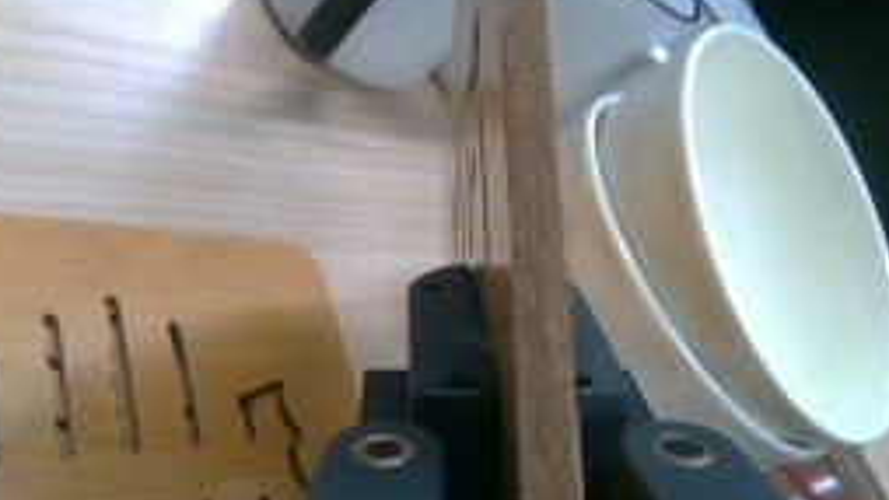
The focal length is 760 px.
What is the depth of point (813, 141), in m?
0.25
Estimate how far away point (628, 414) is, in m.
0.08
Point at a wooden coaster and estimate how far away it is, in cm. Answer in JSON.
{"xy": [26, 396], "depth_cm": 16.5}
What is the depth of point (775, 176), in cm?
25.3
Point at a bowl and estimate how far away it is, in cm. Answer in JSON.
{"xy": [740, 204], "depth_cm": 25.2}
